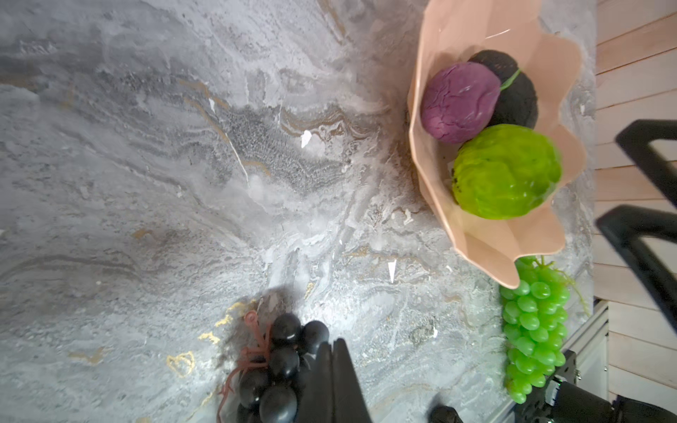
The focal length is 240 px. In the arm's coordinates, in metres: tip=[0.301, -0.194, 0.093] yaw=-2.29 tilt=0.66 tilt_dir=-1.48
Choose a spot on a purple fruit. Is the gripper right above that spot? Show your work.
Purple fruit: pixel (462, 93)
Where the gripper would land: (273, 295)
Error right in the image ≈ 0.133 m
Error up in the image ≈ 0.140 m
Image right, in the arm's axes = (cos(yaw), sin(yaw)) = (cos(-2.29), sin(-2.29)) = (-0.659, -0.752)
Image up, in the arm's axes = (-sin(yaw), cos(yaw)) = (0.752, -0.659)
Move = error right * image right + error up * image up = 0.133 * (-0.659, -0.752) + 0.140 * (0.752, -0.659) = (0.018, -0.192) m
New position = tip + move = (0.301, -0.194) + (0.018, -0.192) = (0.319, -0.386) m
Length of the move = sqrt(0.018^2 + (-0.192)^2) = 0.193 m
Lined up (within 0.02 m)? 0.193 >= 0.02, so no
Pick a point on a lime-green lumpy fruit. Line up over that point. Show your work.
Lime-green lumpy fruit: pixel (508, 163)
Where the gripper would land: (273, 295)
Error right in the image ≈ 0.159 m
Error up in the image ≈ 0.087 m
Image right, in the arm's axes = (cos(yaw), sin(yaw)) = (cos(-2.29), sin(-2.29)) = (-0.659, -0.752)
Image up, in the arm's axes = (-sin(yaw), cos(yaw)) = (0.752, -0.659)
Move = error right * image right + error up * image up = 0.159 * (-0.659, -0.752) + 0.087 * (0.752, -0.659) = (-0.039, -0.177) m
New position = tip + move = (0.301, -0.194) + (-0.039, -0.177) = (0.262, -0.371) m
Length of the move = sqrt((-0.039)^2 + (-0.177)^2) = 0.181 m
Already lined up (within 0.02 m)? 0.181 >= 0.02, so no
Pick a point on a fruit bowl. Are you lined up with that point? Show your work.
Fruit bowl: pixel (464, 27)
Where the gripper would land: (273, 295)
Error right in the image ≈ 0.160 m
Error up in the image ≈ 0.207 m
Image right, in the arm's axes = (cos(yaw), sin(yaw)) = (cos(-2.29), sin(-2.29)) = (-0.659, -0.752)
Image up, in the arm's axes = (-sin(yaw), cos(yaw)) = (0.752, -0.659)
Move = error right * image right + error up * image up = 0.160 * (-0.659, -0.752) + 0.207 * (0.752, -0.659) = (0.050, -0.257) m
New position = tip + move = (0.301, -0.194) + (0.050, -0.257) = (0.351, -0.451) m
Length of the move = sqrt(0.050^2 + (-0.257)^2) = 0.262 m
Lined up (within 0.02 m)? 0.262 >= 0.02, so no
